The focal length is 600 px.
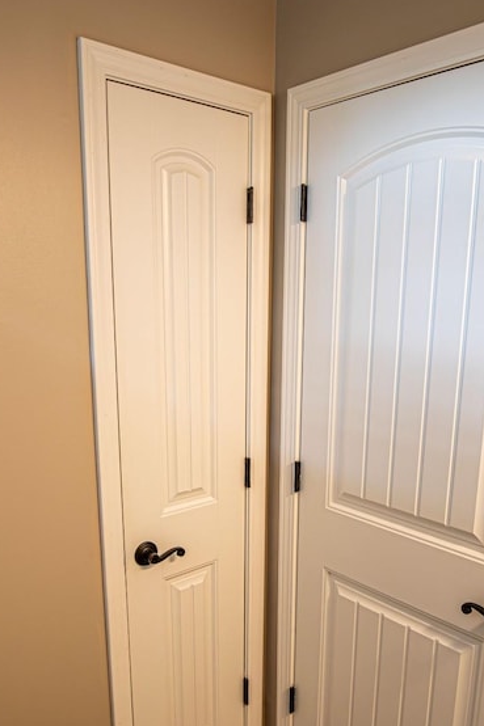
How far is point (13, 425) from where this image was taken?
1.39 m

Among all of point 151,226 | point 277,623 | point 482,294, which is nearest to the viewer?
point 482,294

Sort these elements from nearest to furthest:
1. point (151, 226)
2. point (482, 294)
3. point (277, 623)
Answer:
point (482, 294)
point (151, 226)
point (277, 623)

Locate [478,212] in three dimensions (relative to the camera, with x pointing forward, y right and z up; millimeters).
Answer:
(1357, 519, 320)

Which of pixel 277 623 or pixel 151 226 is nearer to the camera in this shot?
pixel 151 226

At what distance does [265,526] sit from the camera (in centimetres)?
194

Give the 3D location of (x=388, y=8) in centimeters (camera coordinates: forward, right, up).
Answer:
(155, 35, 83)

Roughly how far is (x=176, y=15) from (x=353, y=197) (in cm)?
63

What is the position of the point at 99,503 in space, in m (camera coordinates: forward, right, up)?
(1.54, -0.38, -0.38)

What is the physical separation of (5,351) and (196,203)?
0.65 meters

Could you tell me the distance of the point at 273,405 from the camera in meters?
1.89

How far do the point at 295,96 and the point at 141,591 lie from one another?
145cm

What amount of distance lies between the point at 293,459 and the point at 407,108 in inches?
38.6

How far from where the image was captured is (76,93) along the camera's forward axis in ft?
4.81

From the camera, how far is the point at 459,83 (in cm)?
139

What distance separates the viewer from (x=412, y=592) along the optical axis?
1.51 meters

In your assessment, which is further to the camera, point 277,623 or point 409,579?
point 277,623

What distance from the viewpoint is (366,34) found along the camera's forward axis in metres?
1.60

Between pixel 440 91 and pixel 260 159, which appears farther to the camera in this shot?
pixel 260 159

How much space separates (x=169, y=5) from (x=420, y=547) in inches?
59.1

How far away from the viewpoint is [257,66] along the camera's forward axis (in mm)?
1810

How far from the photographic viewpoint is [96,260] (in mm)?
1493

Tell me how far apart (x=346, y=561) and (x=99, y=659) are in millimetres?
756
